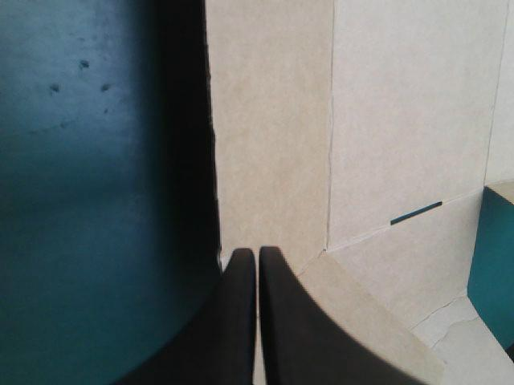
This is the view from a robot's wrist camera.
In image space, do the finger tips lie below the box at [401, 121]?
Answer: Yes.
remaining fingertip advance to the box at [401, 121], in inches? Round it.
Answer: Looks like 6 inches.
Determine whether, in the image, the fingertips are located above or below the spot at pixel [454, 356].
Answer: In the image, the fingertips are above the spot at pixel [454, 356].
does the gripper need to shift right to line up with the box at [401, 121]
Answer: Yes.
